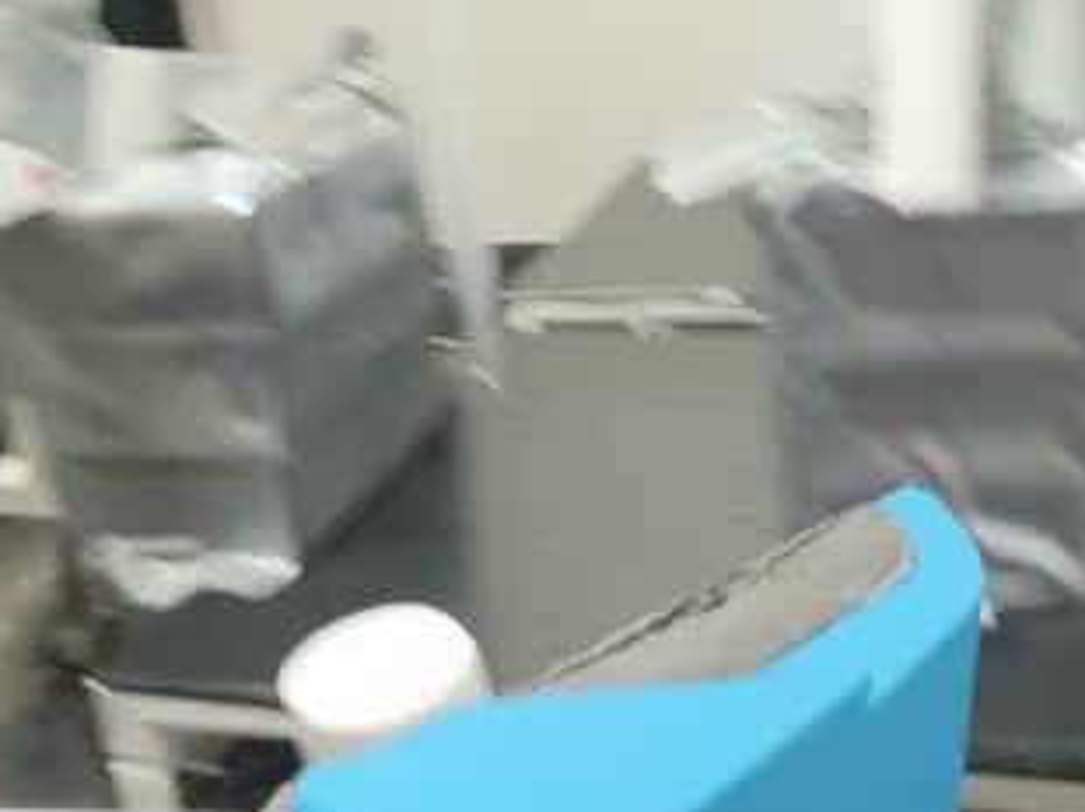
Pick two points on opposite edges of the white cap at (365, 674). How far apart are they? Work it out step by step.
Actual size ≈ 4.1 cm
Endpoints: (284, 707), (469, 633)
Size in the image = √((469 - 284)² + (707 - 633)²) = 199 px
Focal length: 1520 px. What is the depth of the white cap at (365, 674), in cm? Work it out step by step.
Depth = focal length × actual size / size in the image = 1520 × 4.1 / 199 = 31.3 cm
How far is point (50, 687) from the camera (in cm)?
55.9
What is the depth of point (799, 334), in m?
0.383
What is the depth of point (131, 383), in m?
0.466
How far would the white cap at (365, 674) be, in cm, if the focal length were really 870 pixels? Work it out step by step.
Depth = focal length × actual size / size in the image = 870 × 4.1 / 199 = 17.9 cm
